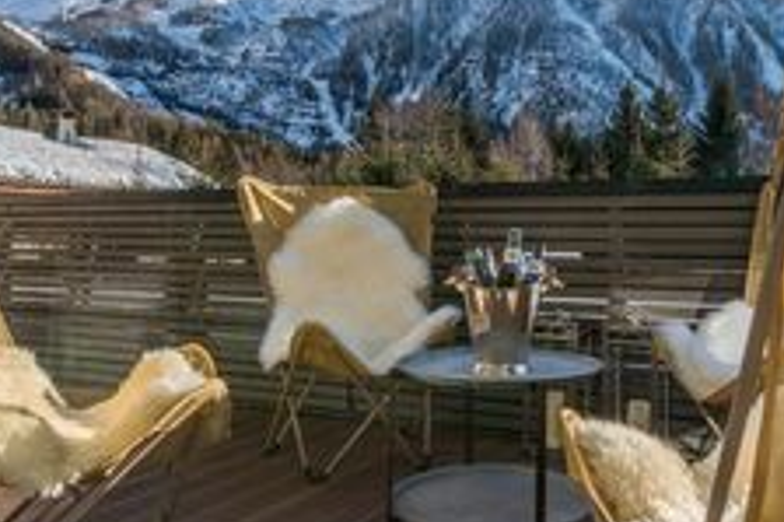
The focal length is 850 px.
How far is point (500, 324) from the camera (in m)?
2.363
